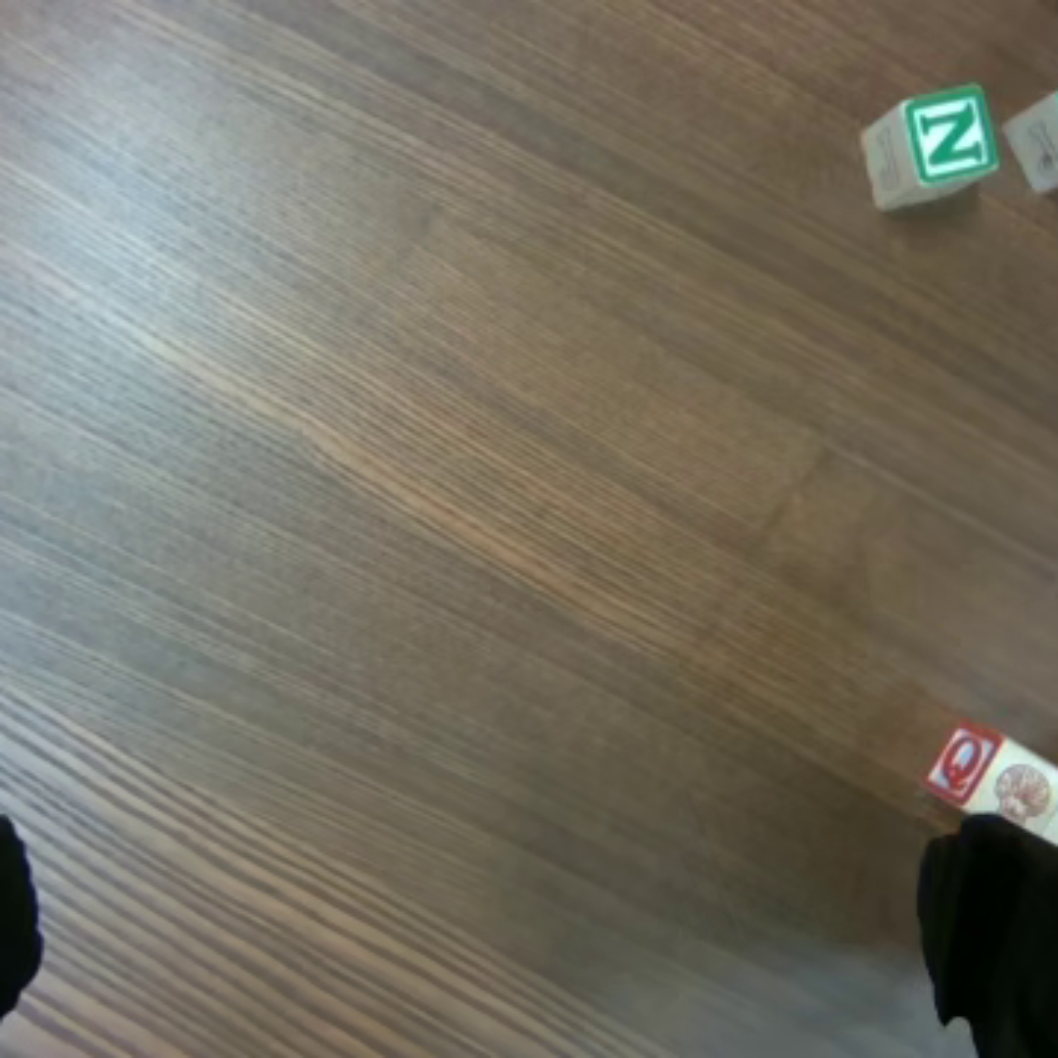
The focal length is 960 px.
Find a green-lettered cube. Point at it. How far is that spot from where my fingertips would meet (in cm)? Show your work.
Where the fingertips would meet: at (481, 868), depth: about 9.5 cm
Green-lettered cube: at (933, 151), depth: about 32.1 cm
Ahead = object depth - fingertip depth = 32.1 - 9.5 = 22.6 cm
Right of the fingertips: about 15.1 cm
Down from the fingertips: about -16.2 cm
Straight-line distance = sqrt(ahead^2 + right^2 + down^2) = sqrt(22.6^2 + 15.1^2 + (-16.2)^2) = 31.6 cm
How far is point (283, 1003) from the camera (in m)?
0.341
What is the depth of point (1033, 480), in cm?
35.9
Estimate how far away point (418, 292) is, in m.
0.337
